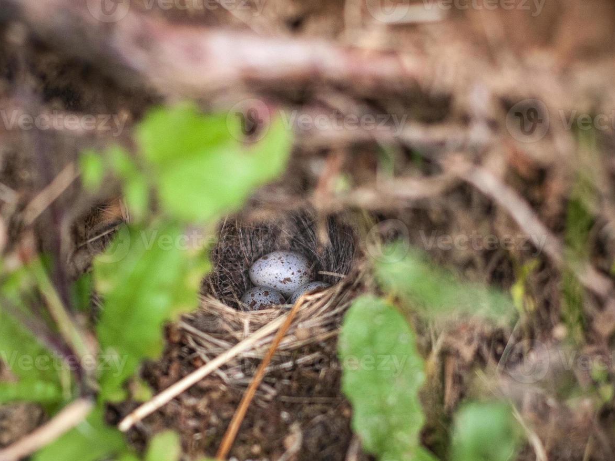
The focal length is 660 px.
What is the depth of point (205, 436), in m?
0.160
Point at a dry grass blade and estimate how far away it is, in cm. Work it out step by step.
Position in the image: (256, 385)
Opposite edges: (217, 459), (305, 295)
Size in the image = sqrt((305 - 217)^2 + (459 - 295)^2) = 186 px
Real size: about 4.6 cm
Depth = focal length * real size / size in the image = 660 * 4.6 / 186 = 16.3 cm
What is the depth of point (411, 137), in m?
0.135
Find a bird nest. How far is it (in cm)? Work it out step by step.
Position in the image: (265, 323)
Opposite edges: (195, 352), (355, 228)
Size in the image = sqrt((355 - 195)^2 + (352 - 228)^2) = 202 px
Real size: about 6.5 cm
Depth = focal length * real size / size in the image = 660 * 6.5 / 202 = 21.2 cm
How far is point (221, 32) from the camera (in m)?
0.130
